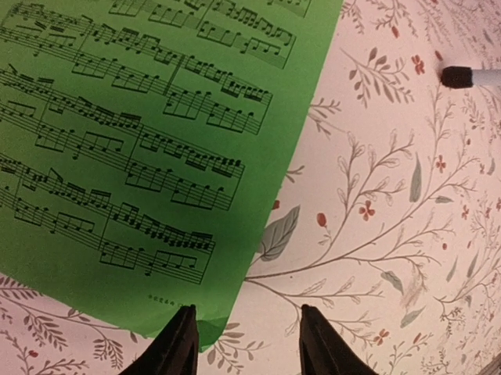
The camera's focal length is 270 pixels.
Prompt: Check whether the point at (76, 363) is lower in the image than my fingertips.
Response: Yes.

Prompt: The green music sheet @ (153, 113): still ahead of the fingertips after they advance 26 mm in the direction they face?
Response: Yes.

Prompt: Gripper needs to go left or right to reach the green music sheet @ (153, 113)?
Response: Left.

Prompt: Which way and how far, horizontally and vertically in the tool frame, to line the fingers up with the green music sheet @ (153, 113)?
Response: Left by 44 mm, then up by 67 mm.

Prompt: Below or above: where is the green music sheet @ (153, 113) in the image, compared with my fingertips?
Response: Above.

